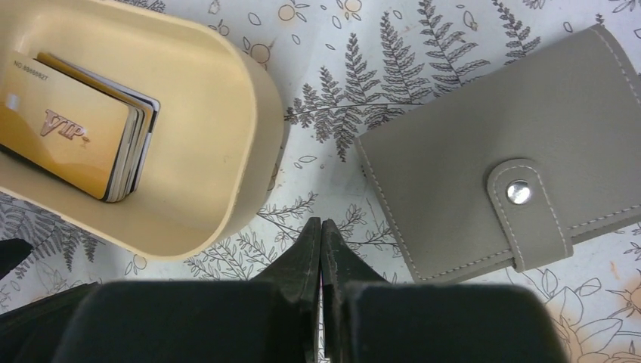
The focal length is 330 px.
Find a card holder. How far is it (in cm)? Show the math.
Pixel: (501, 168)
Edges: (480, 79), (564, 258)
Size in the image = √((564 - 480)² + (258 - 79)²) = 198 px
True size ≈ 7.8 cm
Distance from the camera = focal length · true size / size in the image = 330 · 7.8 / 198 = 13.0 cm
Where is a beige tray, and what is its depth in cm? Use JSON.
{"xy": [152, 51], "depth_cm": 17.8}
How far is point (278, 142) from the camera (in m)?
0.158
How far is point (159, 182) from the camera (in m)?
0.188
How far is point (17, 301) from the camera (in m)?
0.222
